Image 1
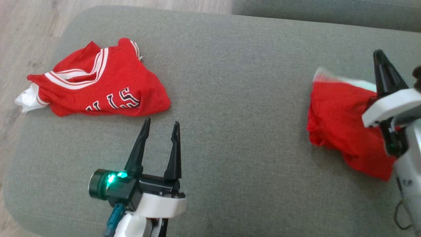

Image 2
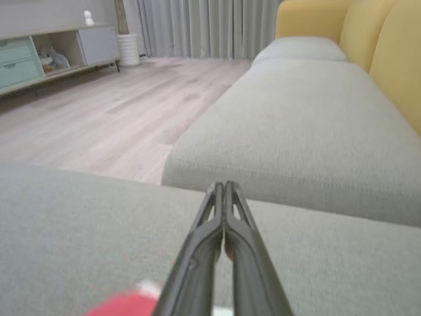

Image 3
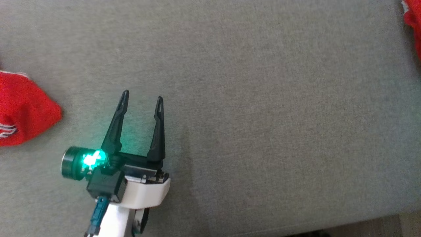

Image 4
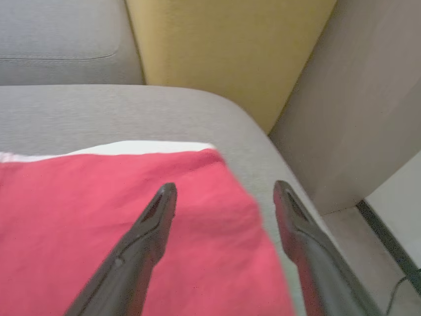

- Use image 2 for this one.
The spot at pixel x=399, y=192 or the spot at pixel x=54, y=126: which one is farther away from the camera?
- The spot at pixel x=54, y=126, by depth.
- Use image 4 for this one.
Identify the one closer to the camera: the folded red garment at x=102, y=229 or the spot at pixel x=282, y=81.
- The closer one is the folded red garment at x=102, y=229.
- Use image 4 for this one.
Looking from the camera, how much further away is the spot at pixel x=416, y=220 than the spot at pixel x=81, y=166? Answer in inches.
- About 15.5 in further away.
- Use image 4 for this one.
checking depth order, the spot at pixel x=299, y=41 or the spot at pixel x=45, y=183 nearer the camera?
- The spot at pixel x=45, y=183 is closest.
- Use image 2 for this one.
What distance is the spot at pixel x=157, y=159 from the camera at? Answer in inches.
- 46.1 in or so.
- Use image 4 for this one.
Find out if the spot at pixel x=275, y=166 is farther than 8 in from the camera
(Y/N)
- Y
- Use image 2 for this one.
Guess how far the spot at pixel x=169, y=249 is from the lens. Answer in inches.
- I'd say 9.7 in.
